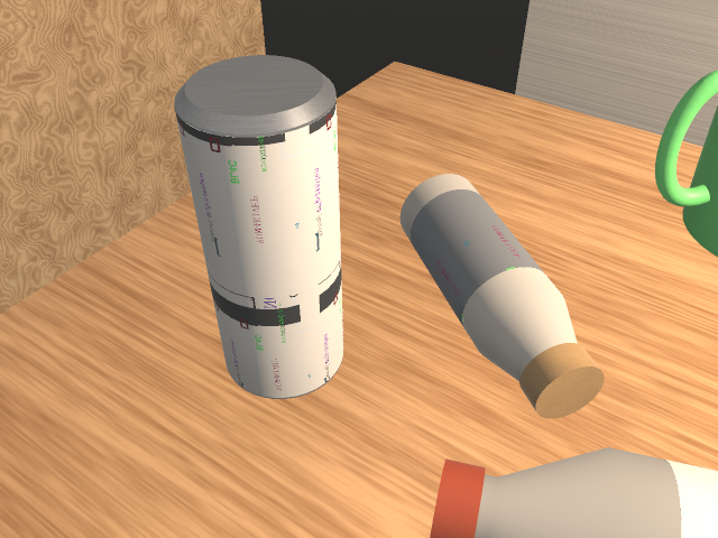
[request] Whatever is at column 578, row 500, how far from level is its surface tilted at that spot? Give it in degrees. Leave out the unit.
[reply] 28
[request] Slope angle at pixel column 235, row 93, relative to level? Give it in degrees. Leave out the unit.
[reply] 0
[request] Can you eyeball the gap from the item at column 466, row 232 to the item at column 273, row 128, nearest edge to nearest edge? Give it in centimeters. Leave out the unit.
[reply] 5
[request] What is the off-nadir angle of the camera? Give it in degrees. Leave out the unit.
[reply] 49
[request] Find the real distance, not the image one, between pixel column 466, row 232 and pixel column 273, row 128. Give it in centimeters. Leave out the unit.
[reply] 13
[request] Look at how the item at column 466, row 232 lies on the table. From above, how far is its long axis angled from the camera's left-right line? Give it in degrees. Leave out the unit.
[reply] 72
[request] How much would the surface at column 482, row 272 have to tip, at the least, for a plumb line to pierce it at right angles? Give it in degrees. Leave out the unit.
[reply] 33
